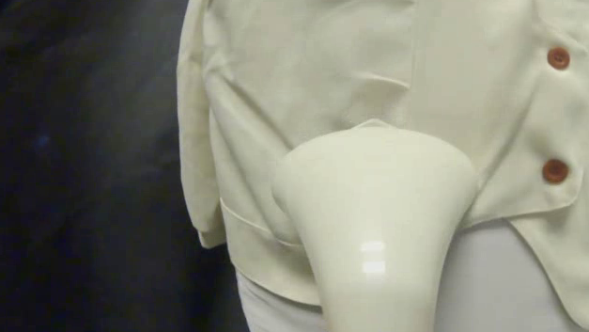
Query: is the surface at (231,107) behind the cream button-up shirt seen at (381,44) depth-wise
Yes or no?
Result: Yes.
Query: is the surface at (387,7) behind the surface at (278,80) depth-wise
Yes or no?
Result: No.
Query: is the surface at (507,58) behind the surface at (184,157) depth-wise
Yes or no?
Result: No.
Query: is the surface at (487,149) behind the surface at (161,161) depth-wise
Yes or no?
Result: No.
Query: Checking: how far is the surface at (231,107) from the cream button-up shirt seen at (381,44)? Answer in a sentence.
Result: The distance is about 4.1 in.
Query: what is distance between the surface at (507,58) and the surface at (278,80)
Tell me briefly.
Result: About 5.1 in, straight-line.
